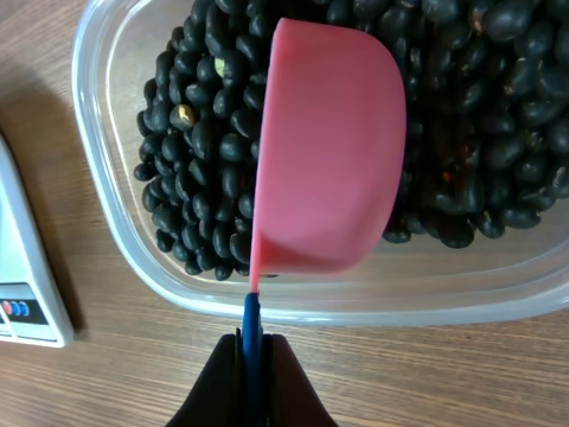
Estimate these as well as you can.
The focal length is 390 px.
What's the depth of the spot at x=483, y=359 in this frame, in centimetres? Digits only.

17

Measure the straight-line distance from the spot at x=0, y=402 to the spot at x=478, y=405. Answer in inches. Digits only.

20

